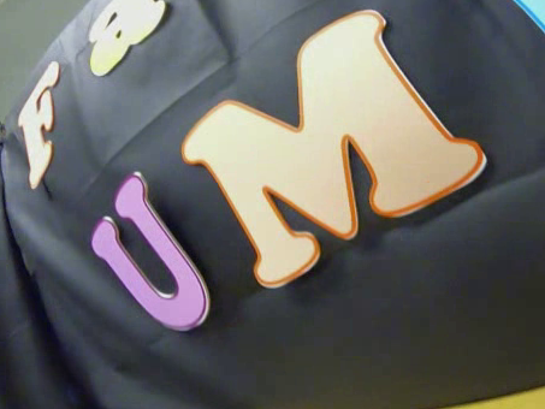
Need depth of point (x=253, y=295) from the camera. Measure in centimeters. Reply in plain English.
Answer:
In camera coordinates, point (x=253, y=295) has a depth of 61 centimeters.
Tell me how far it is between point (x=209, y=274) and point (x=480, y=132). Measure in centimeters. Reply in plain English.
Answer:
The Euclidean distance from point (x=209, y=274) to point (x=480, y=132) measures 48 centimeters.
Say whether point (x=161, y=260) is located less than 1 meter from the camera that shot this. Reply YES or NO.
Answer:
YES
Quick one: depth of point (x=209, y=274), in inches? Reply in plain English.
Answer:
The distance between the lens and point (x=209, y=274) is 26 inches.
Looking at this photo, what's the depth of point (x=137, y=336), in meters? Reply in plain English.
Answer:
Point (x=137, y=336) has a depth from the camera of 0.82 meters.
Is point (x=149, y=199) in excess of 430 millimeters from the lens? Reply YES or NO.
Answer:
YES
